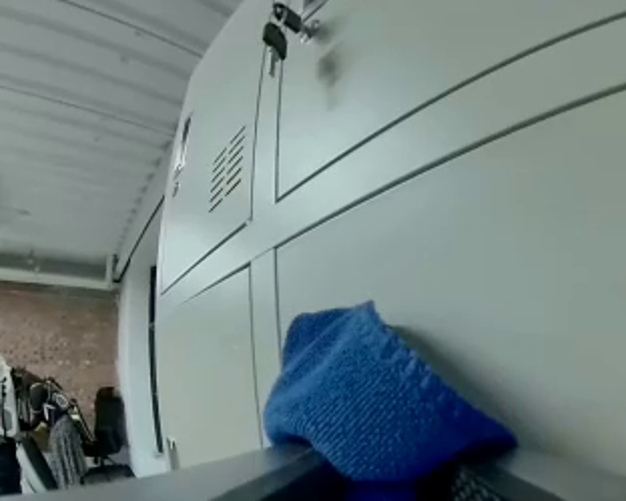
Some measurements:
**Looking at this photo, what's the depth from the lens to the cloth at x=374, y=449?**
0.073 meters.

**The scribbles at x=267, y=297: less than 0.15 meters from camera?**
Not visible.

